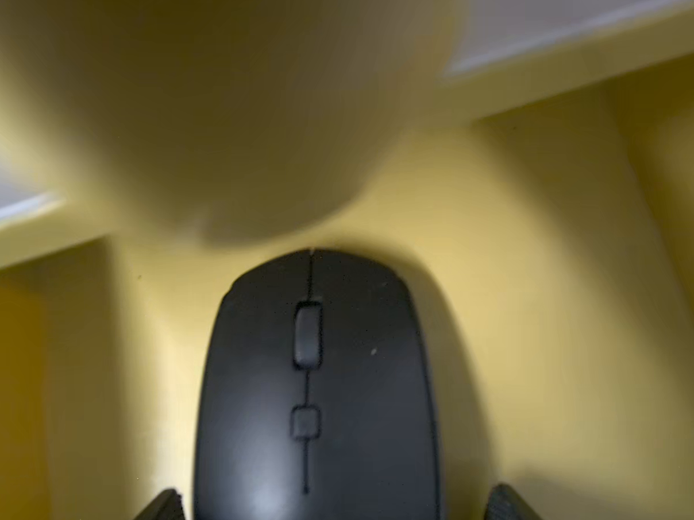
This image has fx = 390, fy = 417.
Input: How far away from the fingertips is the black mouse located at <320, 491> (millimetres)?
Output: Around 21 millimetres.
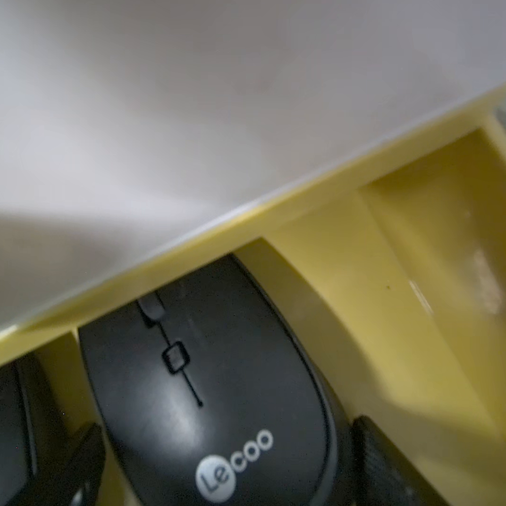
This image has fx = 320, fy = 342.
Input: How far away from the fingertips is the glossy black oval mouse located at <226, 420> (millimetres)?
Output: Around 17 millimetres.
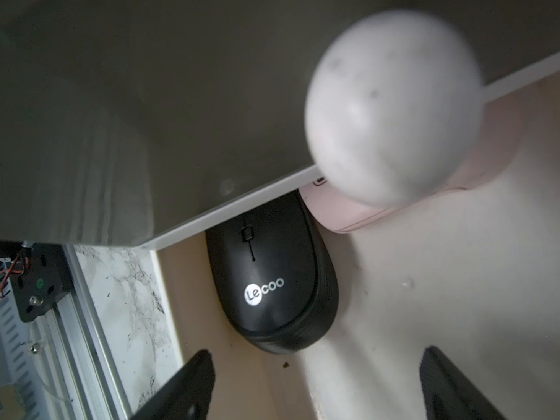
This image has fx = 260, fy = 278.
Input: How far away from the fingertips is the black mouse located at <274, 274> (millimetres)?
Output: Around 55 millimetres.
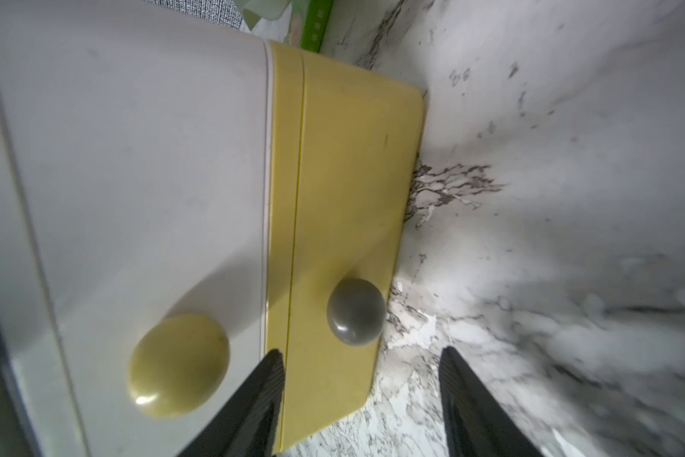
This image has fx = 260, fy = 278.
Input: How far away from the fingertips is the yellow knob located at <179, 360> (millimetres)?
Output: Around 58 millimetres.
